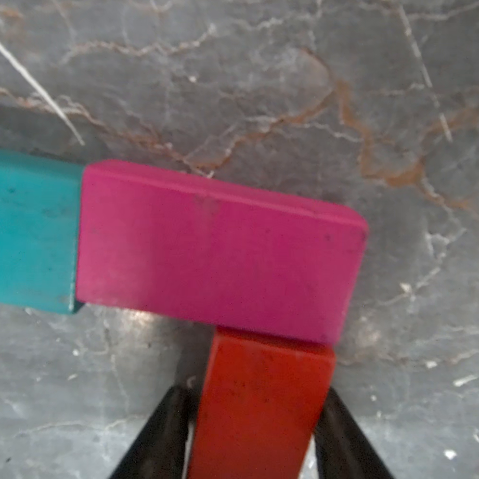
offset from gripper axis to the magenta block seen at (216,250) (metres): left: 0.01, up: 0.05
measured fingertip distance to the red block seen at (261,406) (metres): 0.02
